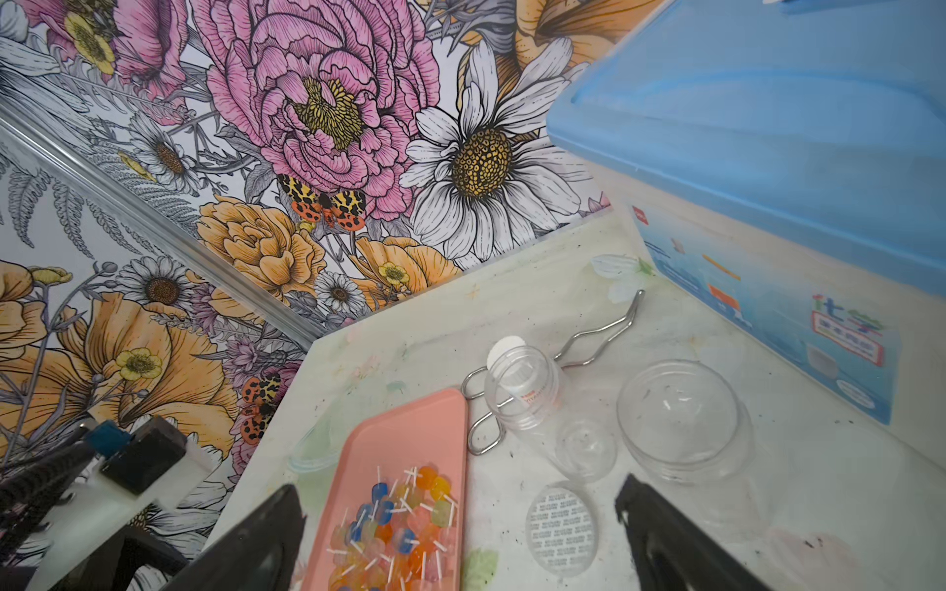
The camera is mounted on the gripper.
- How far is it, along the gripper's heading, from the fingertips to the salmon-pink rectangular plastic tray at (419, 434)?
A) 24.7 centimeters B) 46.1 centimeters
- A
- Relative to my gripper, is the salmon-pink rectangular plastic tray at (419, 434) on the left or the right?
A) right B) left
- B
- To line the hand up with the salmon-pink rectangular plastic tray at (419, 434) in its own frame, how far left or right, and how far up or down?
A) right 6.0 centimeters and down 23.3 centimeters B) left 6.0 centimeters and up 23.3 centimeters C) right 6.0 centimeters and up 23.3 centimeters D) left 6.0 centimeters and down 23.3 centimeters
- D
